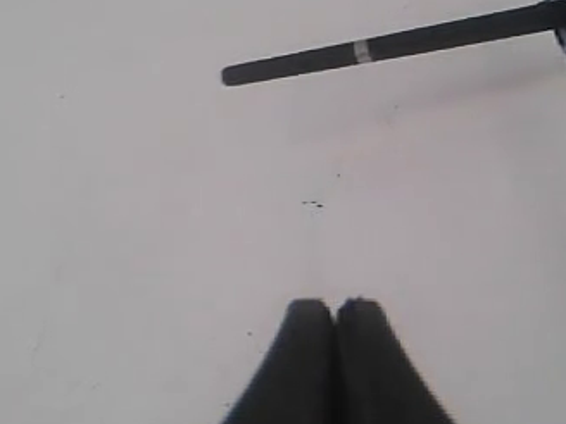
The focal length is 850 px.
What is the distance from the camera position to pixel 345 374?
9.6cm

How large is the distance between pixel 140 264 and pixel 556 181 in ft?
0.52

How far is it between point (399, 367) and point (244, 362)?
196mm

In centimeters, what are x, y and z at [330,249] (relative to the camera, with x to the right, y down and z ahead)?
(1.7, 1.3, 30.8)

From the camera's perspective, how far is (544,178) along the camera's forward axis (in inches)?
11.79

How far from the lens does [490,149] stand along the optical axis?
317 millimetres

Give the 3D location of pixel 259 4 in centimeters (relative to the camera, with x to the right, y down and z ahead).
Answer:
(-1.2, -10.8, 43.5)

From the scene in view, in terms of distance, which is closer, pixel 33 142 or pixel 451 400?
pixel 451 400

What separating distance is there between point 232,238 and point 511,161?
4.29 inches

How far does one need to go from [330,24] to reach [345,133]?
8.1 cm

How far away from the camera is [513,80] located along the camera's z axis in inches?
13.33

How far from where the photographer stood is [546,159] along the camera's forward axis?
0.30m

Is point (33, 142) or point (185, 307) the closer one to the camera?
point (185, 307)

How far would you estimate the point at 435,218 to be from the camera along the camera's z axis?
0.30 metres

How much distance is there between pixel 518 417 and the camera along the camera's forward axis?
0.806 feet

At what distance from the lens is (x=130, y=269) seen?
334mm

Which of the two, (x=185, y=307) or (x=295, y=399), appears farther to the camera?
(x=185, y=307)
